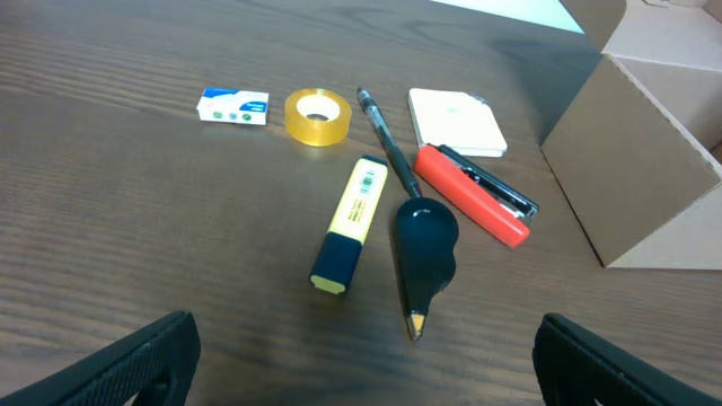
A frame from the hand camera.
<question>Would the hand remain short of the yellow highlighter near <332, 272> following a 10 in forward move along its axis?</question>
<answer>No.</answer>
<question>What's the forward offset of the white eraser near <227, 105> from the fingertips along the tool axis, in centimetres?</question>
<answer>Roughly 23 cm.</answer>
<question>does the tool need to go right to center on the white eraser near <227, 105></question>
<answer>No.</answer>
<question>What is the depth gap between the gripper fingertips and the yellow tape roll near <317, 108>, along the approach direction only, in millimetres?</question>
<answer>Roughly 244 mm.</answer>
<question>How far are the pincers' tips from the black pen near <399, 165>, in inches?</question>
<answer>Roughly 8 in.</answer>
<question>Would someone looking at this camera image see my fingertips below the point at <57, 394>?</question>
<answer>No.</answer>
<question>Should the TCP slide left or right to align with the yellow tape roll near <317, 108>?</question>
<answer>Left.</answer>
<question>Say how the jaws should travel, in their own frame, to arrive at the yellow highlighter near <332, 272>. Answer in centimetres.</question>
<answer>Left 2 cm; down 6 cm; forward 11 cm.</answer>
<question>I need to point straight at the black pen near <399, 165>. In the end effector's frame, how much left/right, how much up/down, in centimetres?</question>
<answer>Right 3 cm; down 3 cm.</answer>
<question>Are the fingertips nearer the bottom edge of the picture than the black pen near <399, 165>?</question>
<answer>Yes.</answer>
